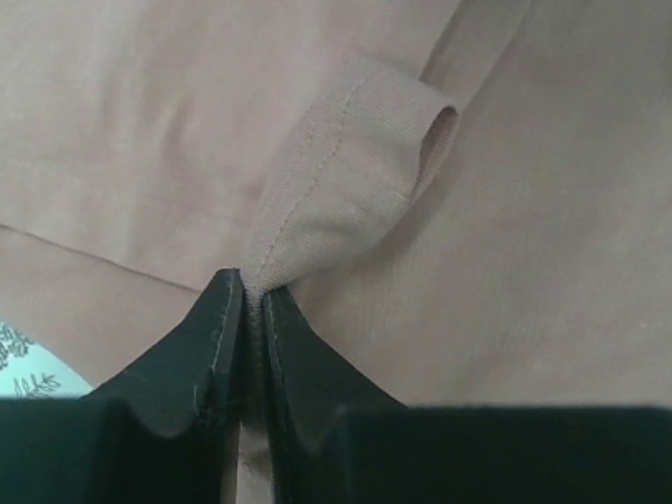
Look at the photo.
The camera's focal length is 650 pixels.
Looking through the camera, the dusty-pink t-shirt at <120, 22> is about 234 mm away.
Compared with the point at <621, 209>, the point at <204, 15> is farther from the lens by 34 mm.
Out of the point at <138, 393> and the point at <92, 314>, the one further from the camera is the point at <92, 314>.
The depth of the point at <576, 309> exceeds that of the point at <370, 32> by 49 mm.
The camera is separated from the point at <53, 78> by 237 mm.
